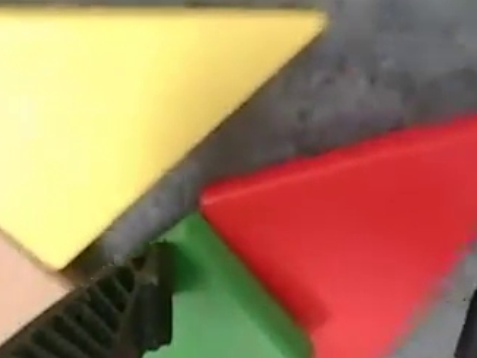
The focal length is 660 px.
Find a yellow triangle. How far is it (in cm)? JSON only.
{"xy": [47, 113], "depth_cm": 11.7}
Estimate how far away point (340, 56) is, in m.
0.121
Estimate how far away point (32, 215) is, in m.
0.125
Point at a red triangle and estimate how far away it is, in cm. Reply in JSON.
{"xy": [351, 233], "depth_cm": 12.7}
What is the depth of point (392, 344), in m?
0.144
